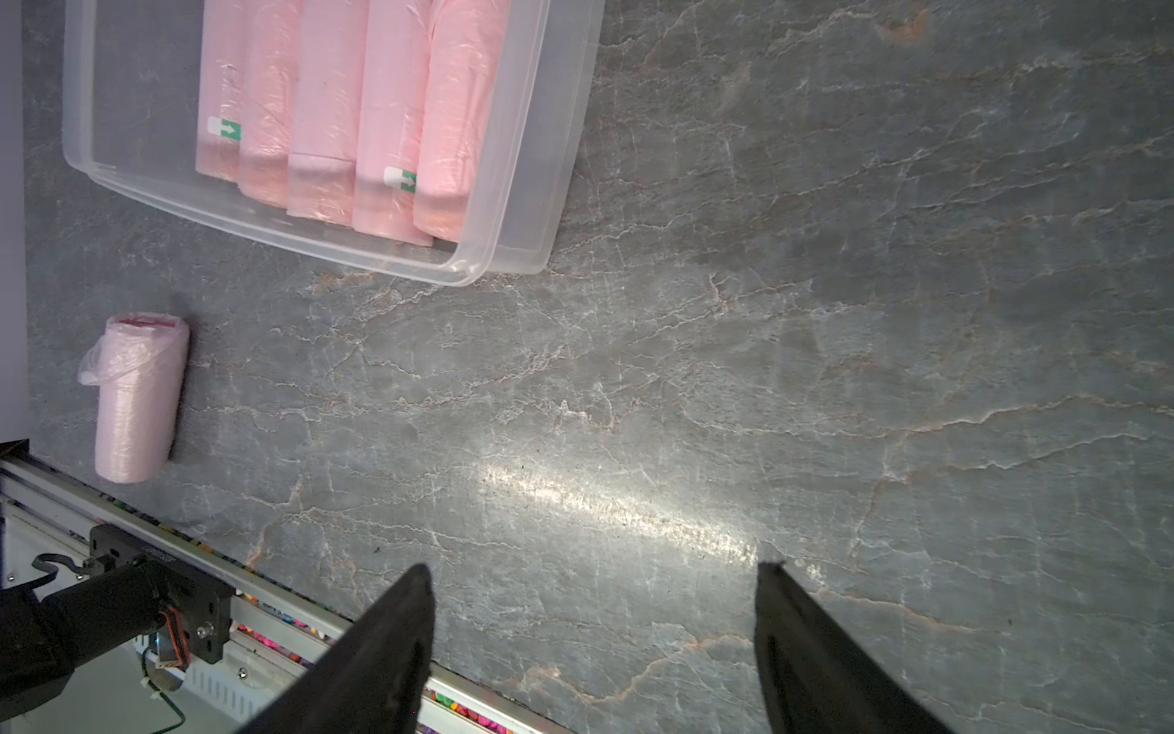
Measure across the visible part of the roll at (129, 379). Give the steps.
True size ≈ 13.6 cm
Edge pixels: (113, 481), (141, 313)
Size in pixels = √((141 − 113)² + (481 − 313)²) = 170 px
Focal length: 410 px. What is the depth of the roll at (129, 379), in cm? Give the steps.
Distance from the camera = focal length × true size / size in pixels = 410 × 13.6 / 170 = 32.8 cm
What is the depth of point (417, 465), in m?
0.29
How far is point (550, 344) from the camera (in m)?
0.26
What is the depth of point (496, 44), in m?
0.20
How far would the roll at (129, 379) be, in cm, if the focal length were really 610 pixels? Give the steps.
Distance from the camera = focal length × true size / size in pixels = 610 × 13.6 / 170 = 48.8 cm
